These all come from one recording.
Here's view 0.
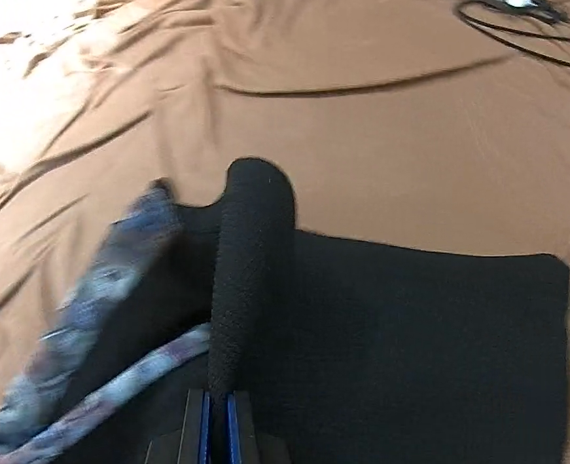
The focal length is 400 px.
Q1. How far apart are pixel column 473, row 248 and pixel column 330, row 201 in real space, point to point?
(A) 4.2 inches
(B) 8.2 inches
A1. A

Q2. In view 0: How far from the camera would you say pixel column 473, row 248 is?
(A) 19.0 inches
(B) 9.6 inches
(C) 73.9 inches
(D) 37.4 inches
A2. B

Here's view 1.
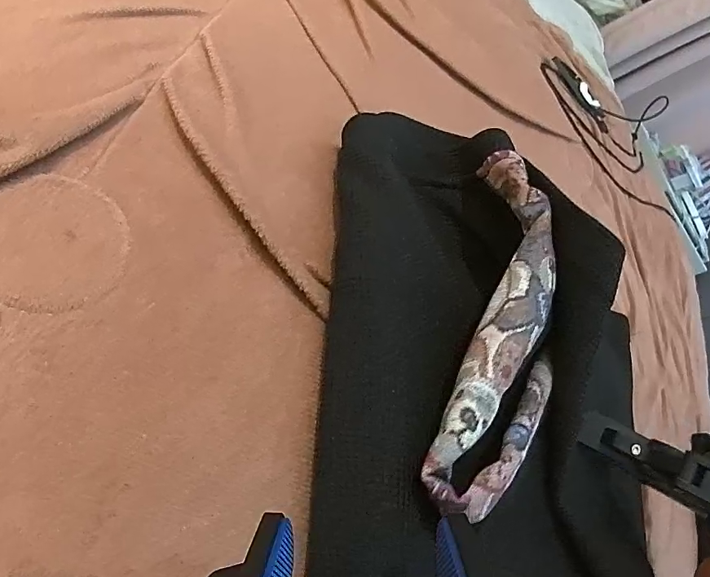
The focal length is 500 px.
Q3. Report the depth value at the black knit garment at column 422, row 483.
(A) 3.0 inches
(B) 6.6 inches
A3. B

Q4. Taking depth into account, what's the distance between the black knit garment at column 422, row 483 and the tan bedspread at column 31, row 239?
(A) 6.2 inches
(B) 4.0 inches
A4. A

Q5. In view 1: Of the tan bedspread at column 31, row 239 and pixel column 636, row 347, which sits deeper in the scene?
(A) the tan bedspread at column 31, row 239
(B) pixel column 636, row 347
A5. B

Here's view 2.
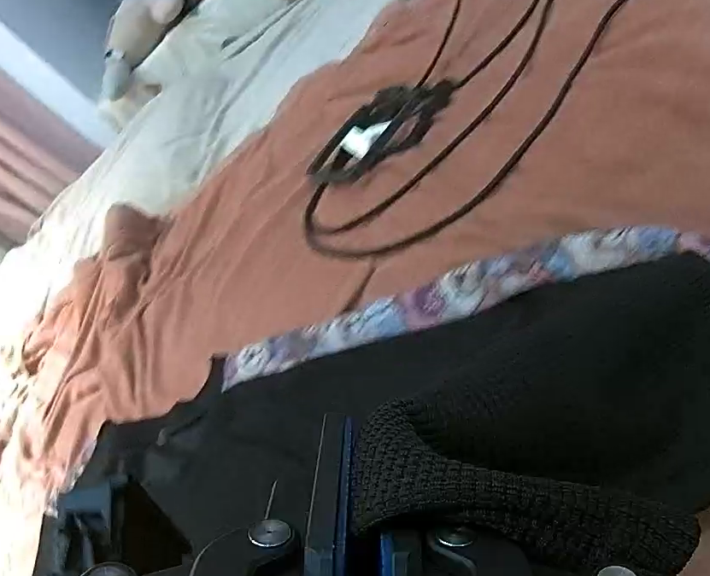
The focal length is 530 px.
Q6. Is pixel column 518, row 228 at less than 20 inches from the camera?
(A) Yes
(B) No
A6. A

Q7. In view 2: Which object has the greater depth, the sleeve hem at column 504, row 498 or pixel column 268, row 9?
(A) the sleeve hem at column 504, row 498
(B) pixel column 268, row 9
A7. B

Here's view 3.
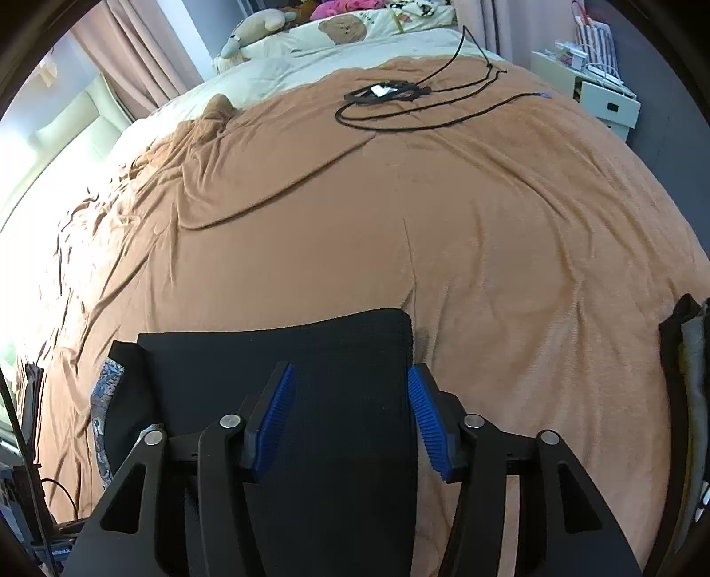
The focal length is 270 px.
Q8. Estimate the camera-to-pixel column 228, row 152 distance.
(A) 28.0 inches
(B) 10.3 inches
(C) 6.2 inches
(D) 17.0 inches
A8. D

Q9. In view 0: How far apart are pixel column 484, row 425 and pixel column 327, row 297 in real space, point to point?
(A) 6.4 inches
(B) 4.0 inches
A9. B

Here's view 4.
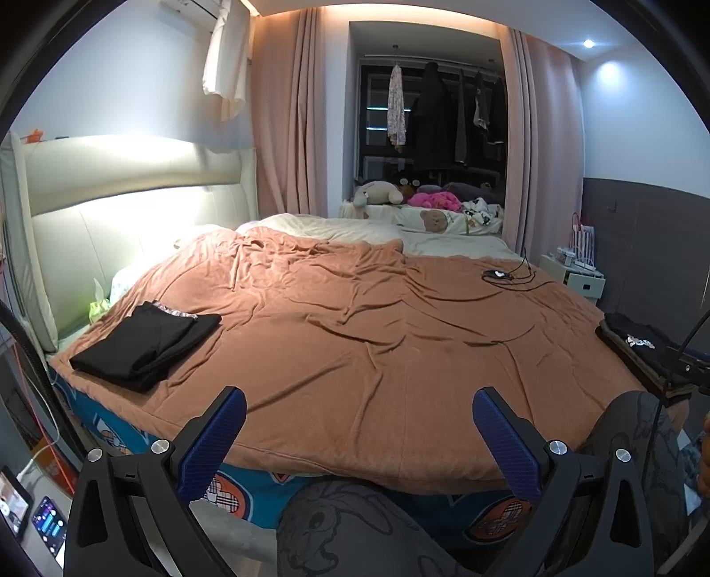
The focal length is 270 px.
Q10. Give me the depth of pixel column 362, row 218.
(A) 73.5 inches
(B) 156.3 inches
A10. A

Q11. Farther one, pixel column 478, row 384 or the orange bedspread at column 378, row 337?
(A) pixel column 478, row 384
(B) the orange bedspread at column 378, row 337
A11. B

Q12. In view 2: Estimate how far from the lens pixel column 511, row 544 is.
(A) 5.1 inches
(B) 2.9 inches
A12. B

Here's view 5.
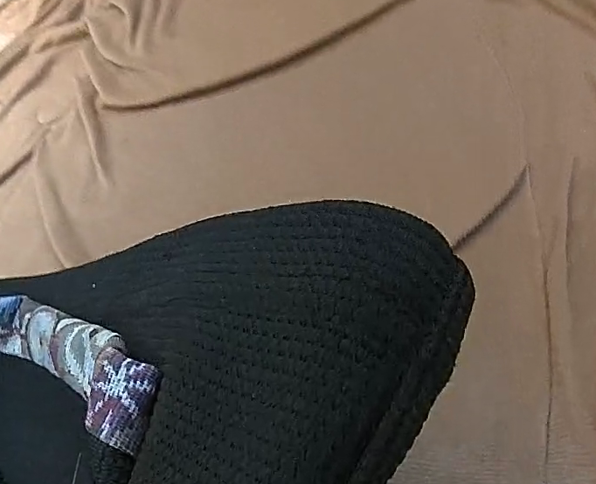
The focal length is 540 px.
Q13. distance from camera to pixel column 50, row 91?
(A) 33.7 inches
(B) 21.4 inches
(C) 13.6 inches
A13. B

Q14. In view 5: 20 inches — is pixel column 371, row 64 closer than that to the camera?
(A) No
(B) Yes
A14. B

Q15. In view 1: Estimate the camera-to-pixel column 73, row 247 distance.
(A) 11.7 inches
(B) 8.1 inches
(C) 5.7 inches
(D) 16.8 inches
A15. C

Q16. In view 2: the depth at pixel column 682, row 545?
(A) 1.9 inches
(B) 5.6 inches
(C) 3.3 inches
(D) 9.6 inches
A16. C

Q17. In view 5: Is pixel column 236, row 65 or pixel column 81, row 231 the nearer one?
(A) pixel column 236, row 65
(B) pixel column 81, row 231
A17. B

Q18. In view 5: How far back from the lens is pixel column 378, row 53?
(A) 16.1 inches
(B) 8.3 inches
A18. A

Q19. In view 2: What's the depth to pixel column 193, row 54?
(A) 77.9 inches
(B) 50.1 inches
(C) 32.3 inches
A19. B

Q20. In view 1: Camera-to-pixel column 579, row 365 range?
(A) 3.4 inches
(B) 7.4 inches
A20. B

